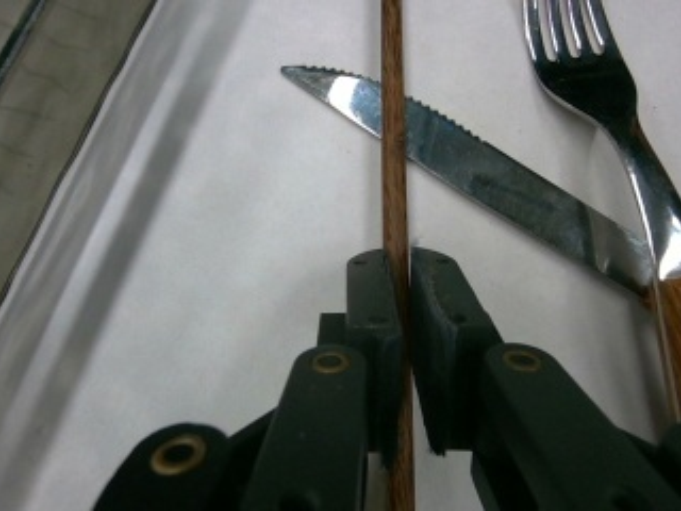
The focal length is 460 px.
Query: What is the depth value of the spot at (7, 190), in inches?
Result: 4.0 in
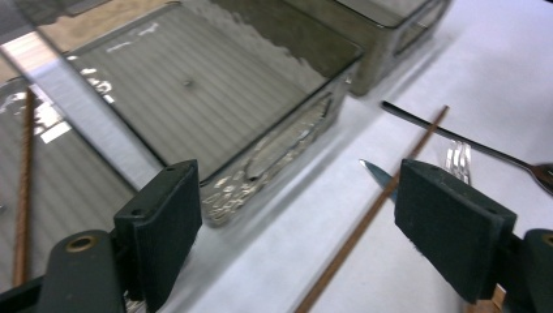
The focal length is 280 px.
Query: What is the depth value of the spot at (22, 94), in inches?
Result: 10.4 in
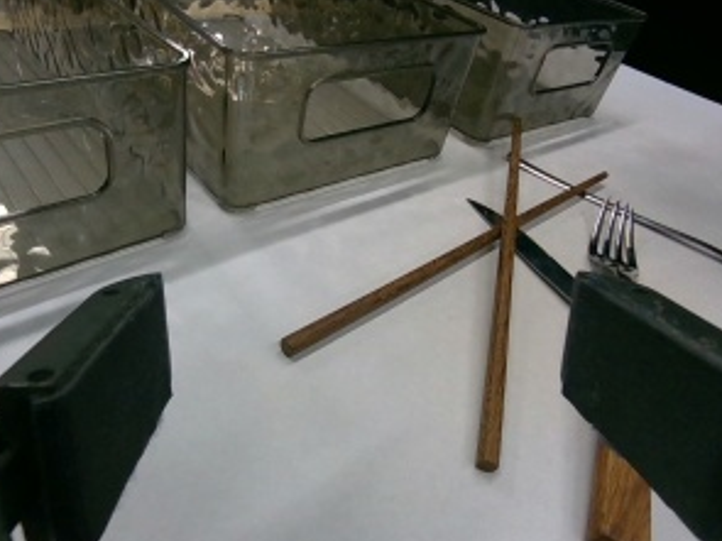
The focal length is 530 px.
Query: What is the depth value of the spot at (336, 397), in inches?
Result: 7.1 in
